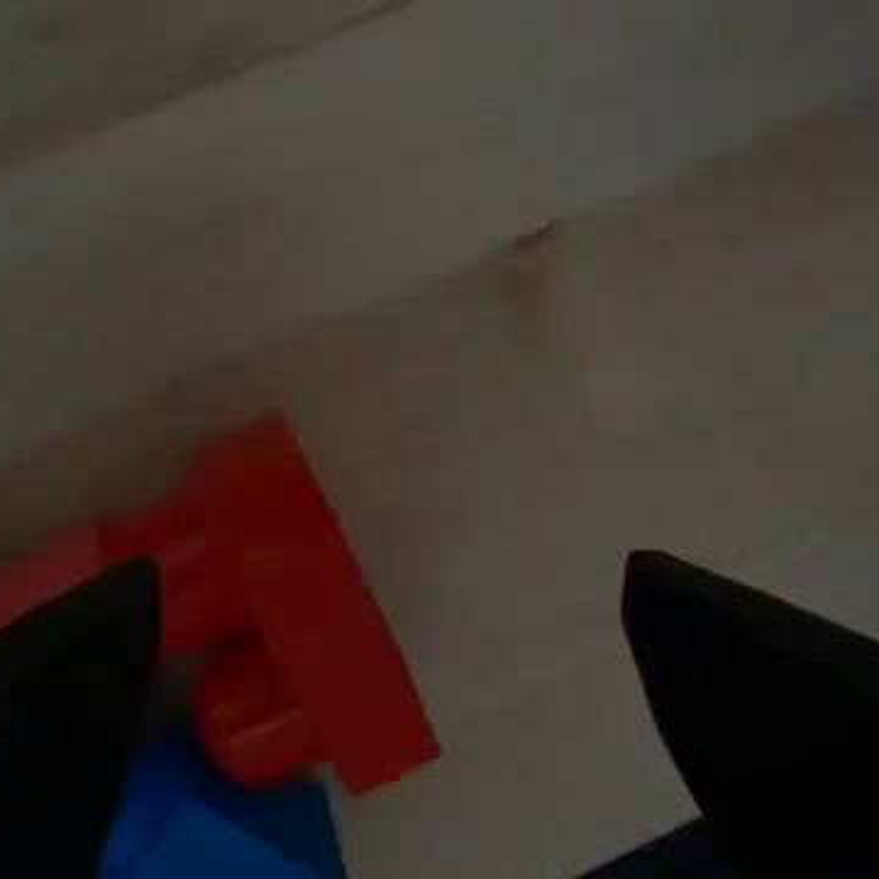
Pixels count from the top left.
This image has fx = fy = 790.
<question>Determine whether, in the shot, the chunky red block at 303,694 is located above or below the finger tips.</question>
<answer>Below.</answer>
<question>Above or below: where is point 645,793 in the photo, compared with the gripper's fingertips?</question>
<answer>Below.</answer>
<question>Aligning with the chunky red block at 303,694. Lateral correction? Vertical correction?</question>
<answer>Left: 1.4 centimeters, down: 3.2 centimeters.</answer>
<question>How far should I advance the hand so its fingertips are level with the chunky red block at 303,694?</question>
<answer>Approx. 1.8 centimeters.</answer>
